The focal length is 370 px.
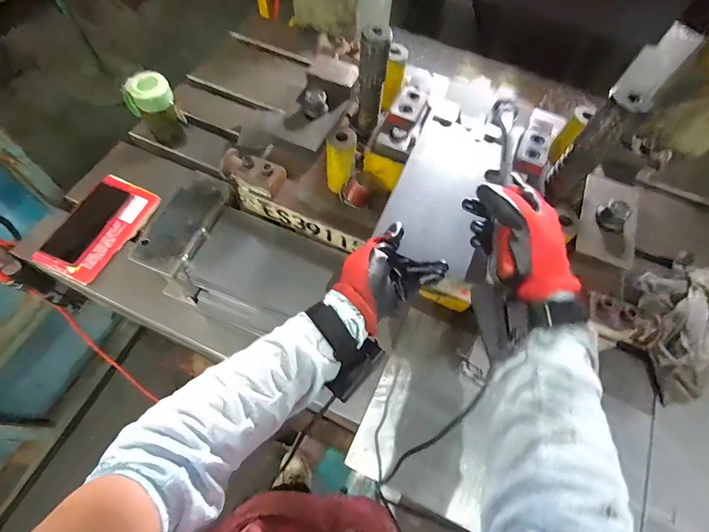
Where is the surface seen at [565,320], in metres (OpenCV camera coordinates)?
(0.187, 0.048, 0.326)

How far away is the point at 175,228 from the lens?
52.3 cm

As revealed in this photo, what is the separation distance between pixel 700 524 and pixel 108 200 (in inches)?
42.42

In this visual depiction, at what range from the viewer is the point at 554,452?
0.282 m

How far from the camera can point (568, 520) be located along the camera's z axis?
0.875ft

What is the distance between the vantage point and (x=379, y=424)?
54.5cm

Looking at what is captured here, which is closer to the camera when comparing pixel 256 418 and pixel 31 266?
pixel 256 418

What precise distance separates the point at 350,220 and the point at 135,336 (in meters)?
1.313

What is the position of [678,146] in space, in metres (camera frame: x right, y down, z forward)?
(0.712, -0.263, 0.811)

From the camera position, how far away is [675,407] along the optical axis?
0.570 m

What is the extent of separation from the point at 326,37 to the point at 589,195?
0.528m

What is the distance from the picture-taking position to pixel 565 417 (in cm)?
29.1

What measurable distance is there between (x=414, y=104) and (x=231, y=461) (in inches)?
19.26

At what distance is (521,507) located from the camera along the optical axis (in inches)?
11.24

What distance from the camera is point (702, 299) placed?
604mm

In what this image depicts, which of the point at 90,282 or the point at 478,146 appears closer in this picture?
the point at 478,146

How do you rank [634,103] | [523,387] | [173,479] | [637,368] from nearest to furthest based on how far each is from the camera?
[173,479] → [523,387] → [634,103] → [637,368]

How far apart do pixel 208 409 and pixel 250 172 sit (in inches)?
13.57

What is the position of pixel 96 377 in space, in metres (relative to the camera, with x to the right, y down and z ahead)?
(-0.957, 0.412, 1.369)

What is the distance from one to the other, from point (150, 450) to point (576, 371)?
34.4cm

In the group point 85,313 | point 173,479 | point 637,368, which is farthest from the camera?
point 85,313

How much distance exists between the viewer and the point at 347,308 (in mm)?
364

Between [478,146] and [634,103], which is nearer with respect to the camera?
[634,103]
